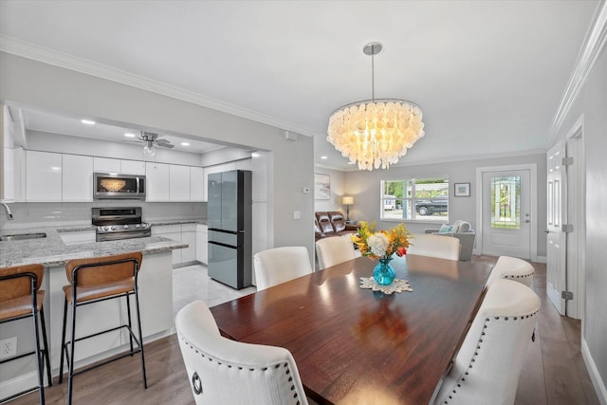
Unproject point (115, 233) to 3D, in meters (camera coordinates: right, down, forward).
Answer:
(-3.08, 0.51, 4.39)

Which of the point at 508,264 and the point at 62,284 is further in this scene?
the point at 62,284

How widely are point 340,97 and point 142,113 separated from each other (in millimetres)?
1945

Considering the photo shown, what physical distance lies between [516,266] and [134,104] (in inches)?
126

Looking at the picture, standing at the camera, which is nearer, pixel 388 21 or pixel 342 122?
pixel 388 21

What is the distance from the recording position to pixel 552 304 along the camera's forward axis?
3.30m

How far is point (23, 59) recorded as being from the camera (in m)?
1.93

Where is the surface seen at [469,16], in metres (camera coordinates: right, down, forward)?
(0.99, -1.11, 1.61)

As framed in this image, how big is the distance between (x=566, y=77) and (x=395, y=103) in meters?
1.80

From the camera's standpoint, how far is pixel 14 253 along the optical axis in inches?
83.4

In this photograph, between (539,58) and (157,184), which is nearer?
(539,58)

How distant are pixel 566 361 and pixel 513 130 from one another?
10.8ft

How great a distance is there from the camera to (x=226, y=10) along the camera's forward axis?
1574 millimetres

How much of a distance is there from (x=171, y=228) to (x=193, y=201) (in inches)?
30.6

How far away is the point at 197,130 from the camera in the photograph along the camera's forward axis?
113 inches

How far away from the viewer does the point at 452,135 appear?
4.41 m

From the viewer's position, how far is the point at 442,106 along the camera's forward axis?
3.12 m

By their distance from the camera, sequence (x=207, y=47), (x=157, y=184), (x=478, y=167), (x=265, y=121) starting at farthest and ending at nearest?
1. (x=478, y=167)
2. (x=157, y=184)
3. (x=265, y=121)
4. (x=207, y=47)

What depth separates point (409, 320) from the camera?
4.24ft

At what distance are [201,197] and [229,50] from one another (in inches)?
166

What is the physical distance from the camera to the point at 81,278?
1.72 metres

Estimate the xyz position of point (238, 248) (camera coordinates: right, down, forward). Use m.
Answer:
(-0.98, 0.69, 4.05)

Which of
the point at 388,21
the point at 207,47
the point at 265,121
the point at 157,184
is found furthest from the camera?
the point at 157,184
